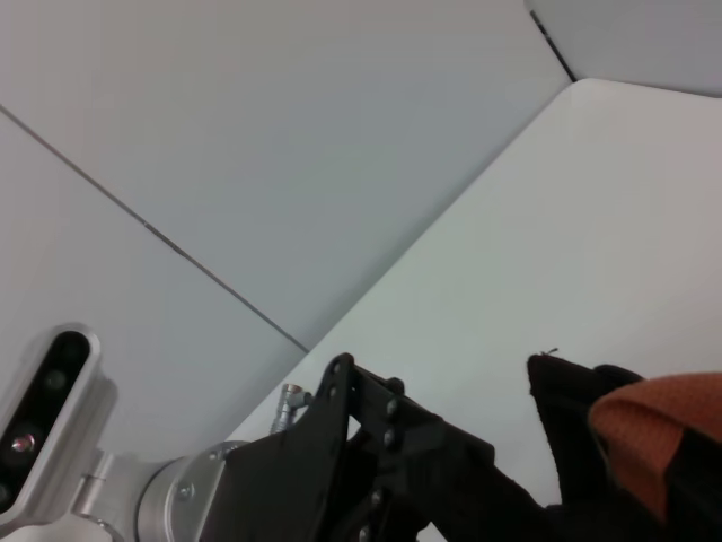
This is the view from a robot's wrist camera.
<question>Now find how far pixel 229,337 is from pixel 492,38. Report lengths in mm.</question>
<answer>~382 millimeters</answer>
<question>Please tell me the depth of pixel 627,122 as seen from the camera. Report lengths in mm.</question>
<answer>~593 millimeters</answer>
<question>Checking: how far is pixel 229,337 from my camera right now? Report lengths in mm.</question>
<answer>~673 millimeters</answer>
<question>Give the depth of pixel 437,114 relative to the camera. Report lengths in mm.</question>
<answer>~661 millimeters</answer>
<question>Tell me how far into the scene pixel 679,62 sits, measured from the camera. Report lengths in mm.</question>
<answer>~551 millimeters</answer>
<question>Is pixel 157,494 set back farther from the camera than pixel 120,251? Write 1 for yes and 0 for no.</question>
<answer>0</answer>
